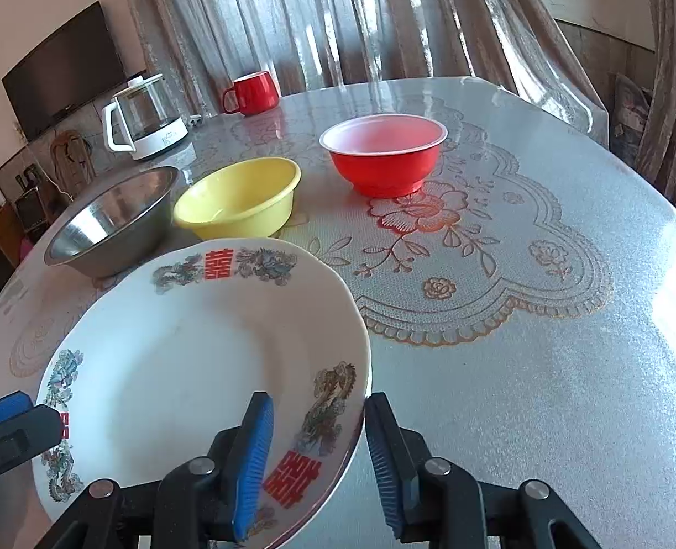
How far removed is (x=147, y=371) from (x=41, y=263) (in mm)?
411

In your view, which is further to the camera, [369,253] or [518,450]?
[369,253]

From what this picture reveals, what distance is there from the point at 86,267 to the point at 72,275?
10.2 cm

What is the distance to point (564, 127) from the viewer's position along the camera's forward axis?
0.42 meters

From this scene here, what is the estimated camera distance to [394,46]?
1480 millimetres

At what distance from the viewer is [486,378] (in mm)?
158

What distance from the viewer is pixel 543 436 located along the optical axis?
0.421 feet

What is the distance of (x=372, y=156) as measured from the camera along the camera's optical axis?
10.10 inches

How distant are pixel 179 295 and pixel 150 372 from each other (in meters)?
0.05

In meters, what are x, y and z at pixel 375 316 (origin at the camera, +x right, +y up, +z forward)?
(0.022, -0.025, 0.202)

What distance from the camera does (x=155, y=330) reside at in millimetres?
192

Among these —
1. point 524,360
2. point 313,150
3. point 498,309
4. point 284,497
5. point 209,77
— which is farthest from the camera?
point 209,77

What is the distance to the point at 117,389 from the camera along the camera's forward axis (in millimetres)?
162

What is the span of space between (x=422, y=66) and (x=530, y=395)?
5.833 ft

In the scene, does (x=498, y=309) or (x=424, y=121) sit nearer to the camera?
(x=498, y=309)

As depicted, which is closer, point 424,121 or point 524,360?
point 524,360

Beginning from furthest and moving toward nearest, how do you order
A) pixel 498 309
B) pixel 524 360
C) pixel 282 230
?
pixel 282 230, pixel 498 309, pixel 524 360

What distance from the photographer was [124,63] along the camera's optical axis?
4.676ft

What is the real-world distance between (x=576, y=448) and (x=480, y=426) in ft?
0.18

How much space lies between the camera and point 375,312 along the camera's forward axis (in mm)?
204

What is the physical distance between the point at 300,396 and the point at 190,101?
6.554 ft

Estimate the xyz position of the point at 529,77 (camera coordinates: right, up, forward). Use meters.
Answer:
(0.952, 1.006, 1.284)

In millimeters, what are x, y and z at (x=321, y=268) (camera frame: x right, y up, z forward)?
(-8, 3, 167)
